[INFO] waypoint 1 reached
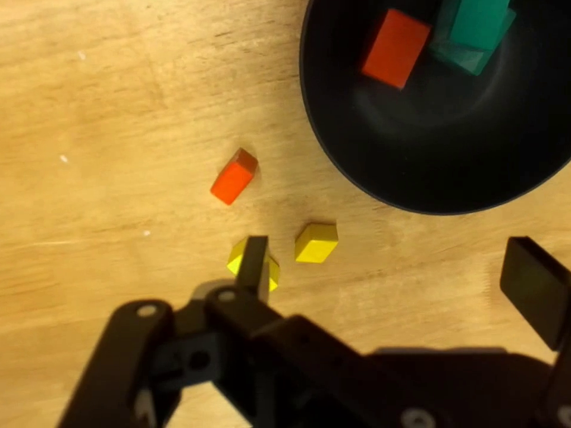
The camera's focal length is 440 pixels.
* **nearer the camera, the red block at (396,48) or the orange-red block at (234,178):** The red block.
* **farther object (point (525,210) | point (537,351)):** Point (537,351).
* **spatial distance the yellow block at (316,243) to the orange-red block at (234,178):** 7 cm.
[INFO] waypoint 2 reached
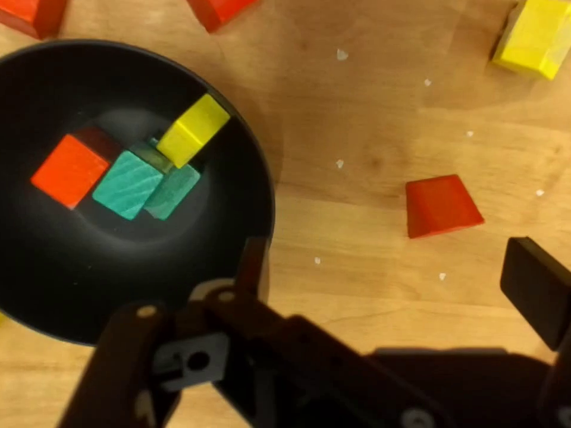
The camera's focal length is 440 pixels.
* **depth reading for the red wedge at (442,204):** 30 cm.
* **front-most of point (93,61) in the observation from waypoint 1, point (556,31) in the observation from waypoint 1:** Point (556,31) in the observation from waypoint 1.
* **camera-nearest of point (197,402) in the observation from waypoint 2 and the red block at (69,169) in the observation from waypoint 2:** The red block at (69,169) in the observation from waypoint 2.
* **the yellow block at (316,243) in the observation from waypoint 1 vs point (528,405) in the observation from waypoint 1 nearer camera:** Point (528,405) in the observation from waypoint 1.
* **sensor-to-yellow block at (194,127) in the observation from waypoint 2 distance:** 23 cm.
